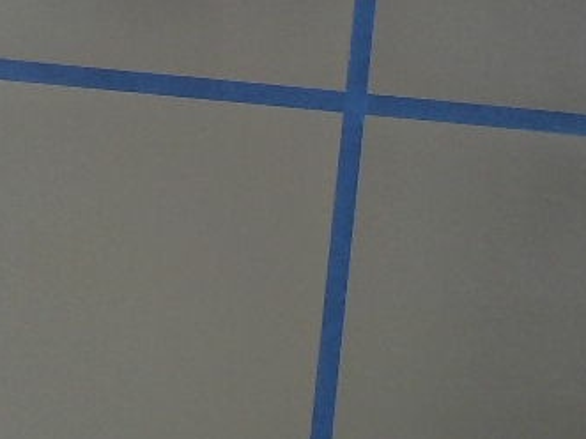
Question: How far does the camera sit from the surface at (229, 392)?
Answer: I'd say 37.8 cm.

Question: Check: the surface at (399, 209) nearer than 73 cm to camera?
Answer: yes

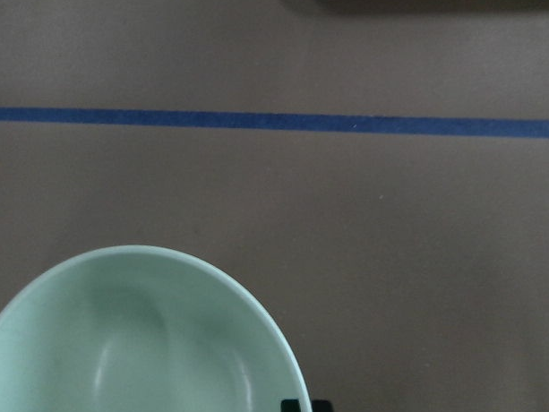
Question: How far does the camera sit from the surface at (227, 339)?
Answer: I'd say 19.6 cm.

Question: Check: the surface at (524, 315) nearer than 8 cm to camera?
Answer: no

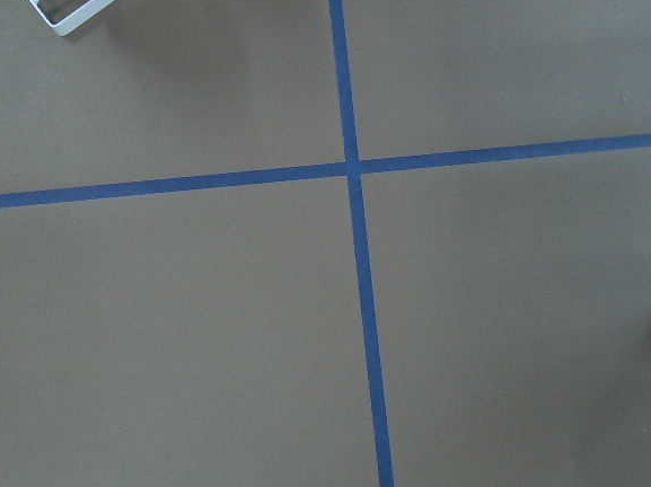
Question: How far does the camera sit from the surface at (510, 466)?
Answer: I'd say 37.0 cm.

Question: Check: the surface at (175, 381) nearer than 60 cm to camera?
Answer: yes

